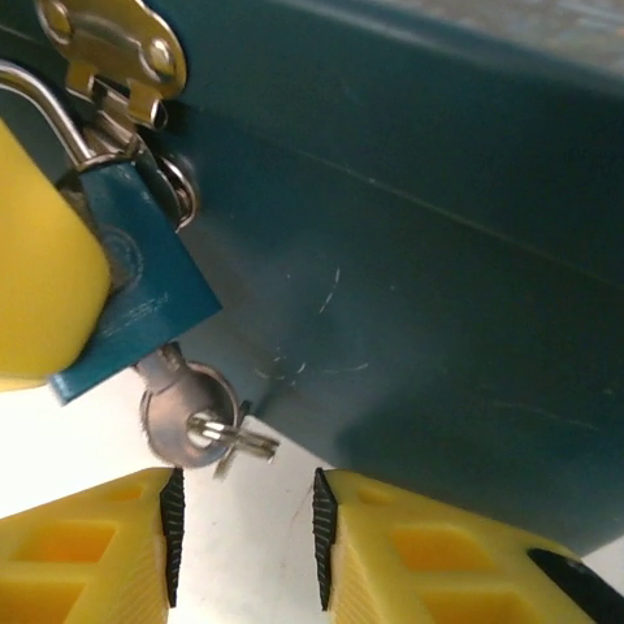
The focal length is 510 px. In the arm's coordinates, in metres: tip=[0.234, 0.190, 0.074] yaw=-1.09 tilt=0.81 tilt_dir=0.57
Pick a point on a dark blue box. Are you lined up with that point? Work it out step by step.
Dark blue box: at (440, 221)
Spot straight below the gripper: (265, 494)
Error right in the picture ≈ 0.025 m
Error up in the picture ≈ 0.030 m
Picture right, in the arm's axes = (cos(yaw), sin(yaw)) = (cos(-1.09), sin(-1.09)) = (0.462, -0.887)
Picture up, in the arm's axes = (-sin(yaw), cos(yaw)) = (0.887, 0.462)
Move = error right × picture right + error up × picture up = 0.025 × (0.462, -0.887) + 0.030 × (0.887, 0.462) = (0.038, -0.008) m
Goal = tip + move = (0.234, 0.190) + (0.038, -0.008) = (0.272, 0.182) m
Distance to move = √(0.038² + (-0.008)²) = 0.039 m
Lined up (within 0.02 m)? 0.039 ≥ 0.02, so no
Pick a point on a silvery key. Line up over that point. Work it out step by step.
Silvery key: at (186, 414)
Spot straight below the gripper: (265, 494)
Error right in the picture ≈ -0.009 m
Error up in the picture ≈ 0.013 m
Picture right, in the arm's axes = (cos(yaw), sin(yaw)) = (cos(-1.09), sin(-1.09)) = (0.462, -0.887)
Picture up, in the arm's axes = (-sin(yaw), cos(yaw)) = (0.887, 0.462)
Move = error right × picture right + error up × picture up = -0.009 × (0.462, -0.887) + 0.013 × (0.887, 0.462) = (0.007, 0.014) m
Goal = tip + move = (0.234, 0.190) + (0.007, 0.014) = (0.241, 0.204) m
Distance to move = √(0.007² + 0.014²) = 0.016 m
Already lined up (within 0.02 m)? 0.016 < 0.02, so yes
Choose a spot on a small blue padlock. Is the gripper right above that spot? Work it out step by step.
Small blue padlock: at (138, 280)
Spot straight below the gripper: (265, 494)
Error right in the picture ≈ -0.012 m
Error up in the picture ≈ 0.027 m
Picture right, in the arm's axes = (cos(yaw), sin(yaw)) = (cos(-1.09), sin(-1.09)) = (0.462, -0.887)
Picture up, in the arm's axes = (-sin(yaw), cos(yaw)) = (0.887, 0.462)
Move = error right × picture right + error up × picture up = -0.012 × (0.462, -0.887) + 0.027 × (0.887, 0.462) = (0.018, 0.023) m
Goal = tip + move = (0.234, 0.190) + (0.018, 0.023) = (0.252, 0.213) m
Distance to move = √(0.018² + 0.023²) = 0.029 m
Lined up (within 0.02 m)? 0.029 ≥ 0.02, so no
